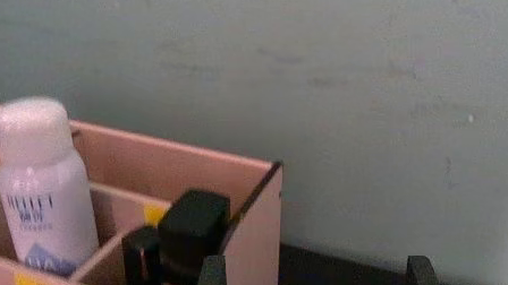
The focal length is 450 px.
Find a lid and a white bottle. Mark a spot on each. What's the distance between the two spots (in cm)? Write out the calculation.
Lid: pixel (32, 131), depth ≈ 22.4 cm
White bottle: pixel (42, 173), depth ≈ 23.3 cm
Offset in the image plane ≈ 2.2 cm
Depth offset = 23.3 - 22.4 = 0.9 cm
Straight-line distance = sqrt(offset in the image plane^2 + depth offset^2) = sqrt(2.2^2 + 0.9^2) = 2.4 cm
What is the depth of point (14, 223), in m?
0.240
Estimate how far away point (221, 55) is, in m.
0.391
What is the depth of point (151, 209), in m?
0.277
